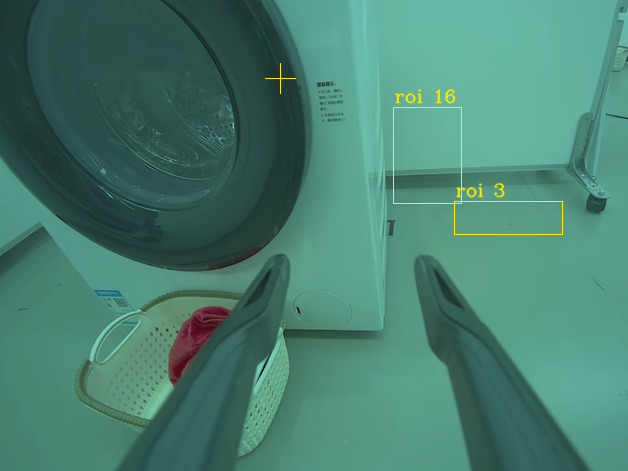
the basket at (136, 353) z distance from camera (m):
0.542
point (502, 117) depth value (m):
0.855
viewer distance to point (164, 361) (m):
0.582
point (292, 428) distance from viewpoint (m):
0.487
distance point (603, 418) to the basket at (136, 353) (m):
0.729
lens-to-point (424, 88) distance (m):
0.860
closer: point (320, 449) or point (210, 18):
point (210, 18)
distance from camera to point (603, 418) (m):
0.406
